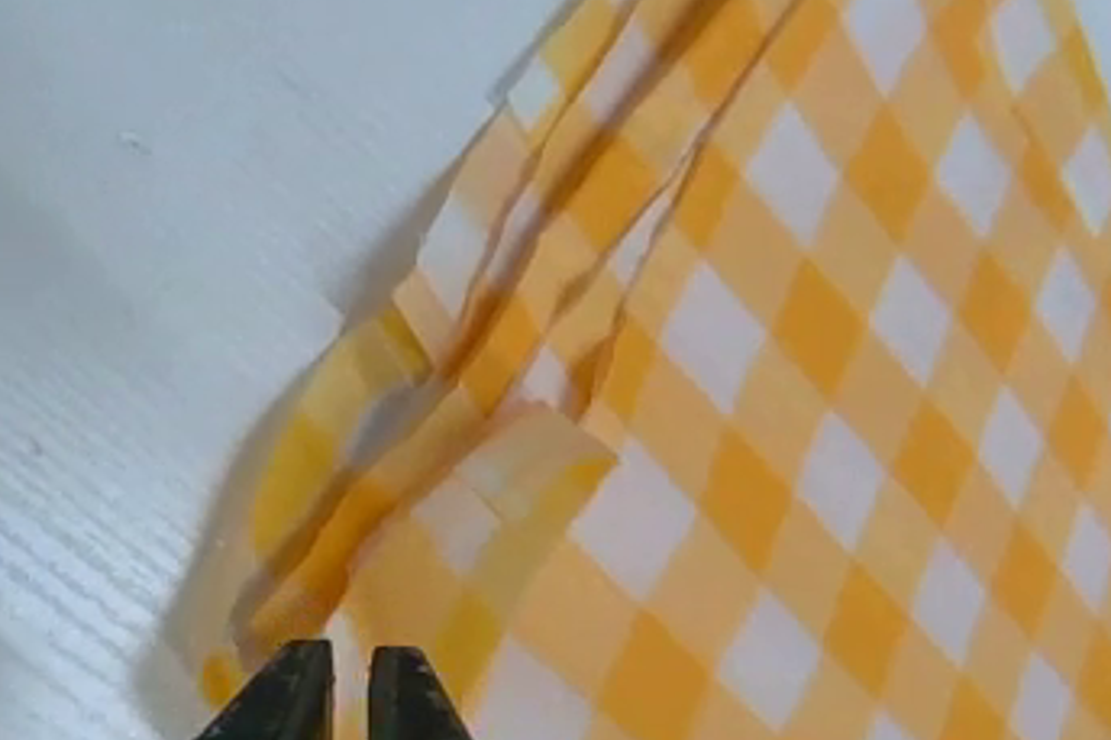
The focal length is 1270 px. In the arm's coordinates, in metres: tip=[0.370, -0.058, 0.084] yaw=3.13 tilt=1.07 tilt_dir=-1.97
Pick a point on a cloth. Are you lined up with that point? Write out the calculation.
Cloth: at (802, 476)
Going straight down, the gripper lands at: (127, 658)
Offset right in the picture ≈ 0.159 m
Offset up in the picture ≈ 0.038 m
Picture right, in the arm's axes = (cos(yaw), sin(yaw)) = (cos(3.13), sin(3.13)) = (-1.000, 0.012)
Picture up, in the arm's axes = (-sin(yaw), cos(yaw)) = (-0.012, -1.000)
Move = offset right × picture right + offset up × picture up = 0.159 × (-1.000, 0.012) + 0.038 × (-0.012, -1.000) = (-0.159, -0.036) m
Target = tip + move = (0.370, -0.058) + (-0.159, -0.036) = (0.211, -0.094) m
Distance to move = √((-0.159)² + (-0.036)²) = 0.163 m
Lined up (within 0.02 m)? 0.163 ≥ 0.02, so no
